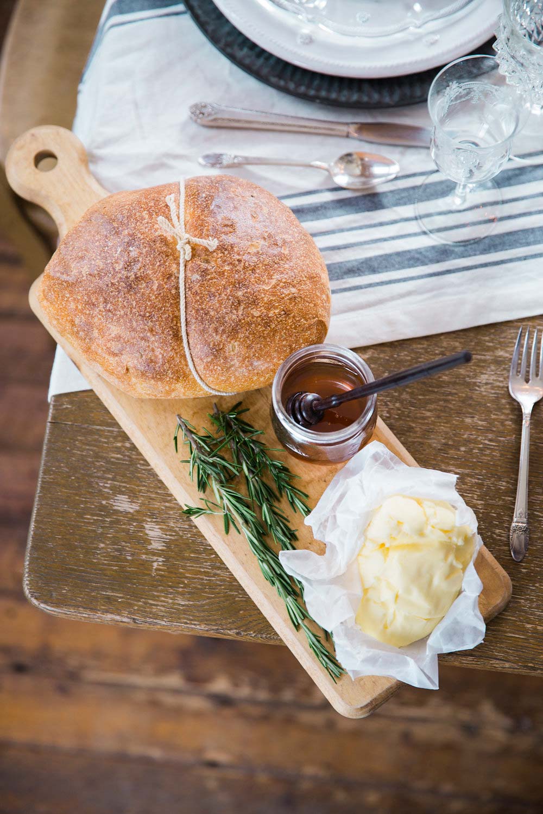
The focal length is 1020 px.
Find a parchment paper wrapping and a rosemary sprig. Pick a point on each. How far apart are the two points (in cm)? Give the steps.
Parchment paper wrapping: at (345, 580), depth ~ 78.7 cm
Rosemary sprig: at (244, 507), depth ~ 83.5 cm
Gap in the image plane ~ 9.5 cm
Depth gap = 83.5 - 78.7 = 4.8 cm
Straight-line distance = sqrt(gap in the image plane**2 + depth gap**2) = sqrt(9.5**2 + 4.8**2) = 10.6 cm
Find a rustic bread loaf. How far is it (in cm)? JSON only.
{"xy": [219, 290], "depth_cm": 79.8}
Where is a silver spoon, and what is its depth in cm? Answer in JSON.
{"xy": [338, 169], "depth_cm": 95.5}
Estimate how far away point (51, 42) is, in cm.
109.7
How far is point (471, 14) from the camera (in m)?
0.93
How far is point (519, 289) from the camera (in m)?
0.93
